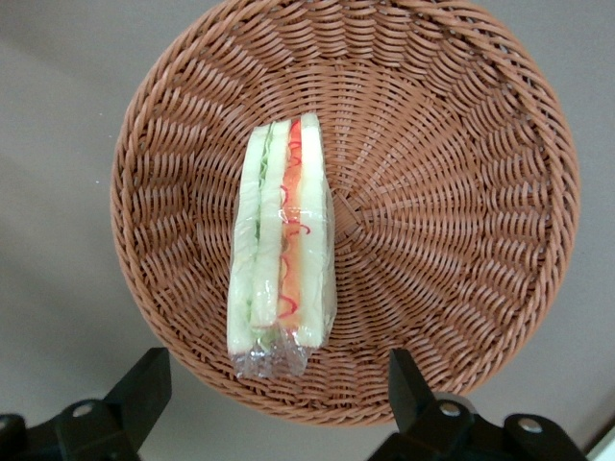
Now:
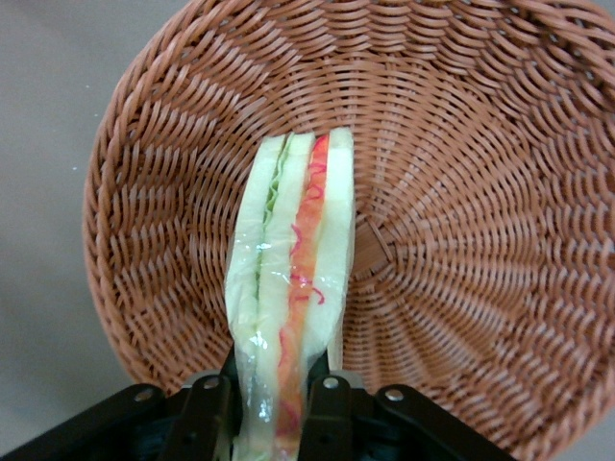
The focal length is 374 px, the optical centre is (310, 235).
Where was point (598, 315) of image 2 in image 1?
[527, 244]
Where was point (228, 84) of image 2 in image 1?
[212, 97]
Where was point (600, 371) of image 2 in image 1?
[532, 288]
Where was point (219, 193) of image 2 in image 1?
[216, 186]
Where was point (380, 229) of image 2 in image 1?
[347, 198]
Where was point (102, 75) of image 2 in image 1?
[112, 103]
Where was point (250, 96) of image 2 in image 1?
[231, 105]
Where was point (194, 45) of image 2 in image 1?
[182, 72]
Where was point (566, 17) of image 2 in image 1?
[458, 16]
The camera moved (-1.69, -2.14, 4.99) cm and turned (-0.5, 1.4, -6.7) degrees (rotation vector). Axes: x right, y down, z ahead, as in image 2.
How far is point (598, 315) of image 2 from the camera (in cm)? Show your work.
In image 1: (527, 244)
Lens distortion: small
Without the rotation = (527, 244) rotated by (0.5, -1.4, 6.7) degrees = (513, 265)
Parallax in x = 513 − 598 = -85 px
Pixels from centre = 513 − 310 = 203 px
Depth = (focal length × move right − pixels from centre × move ahead) / parallax = (374 × (-1.69) − 203 × 4.99) / (-85) = (-632.06 − 1012.97) / (-85) = -1645.03 / (-85) = 19.4 cm
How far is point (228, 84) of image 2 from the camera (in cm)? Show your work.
In image 1: (212, 97)
Lens distortion: small
Without the rotation = (212, 97) rotated by (0.5, -1.4, 6.7) degrees = (219, 81)
Parallax in x = 219 − 228 = -9 px, too small to triangulate
Estimated depth ≈ 20.0 cm
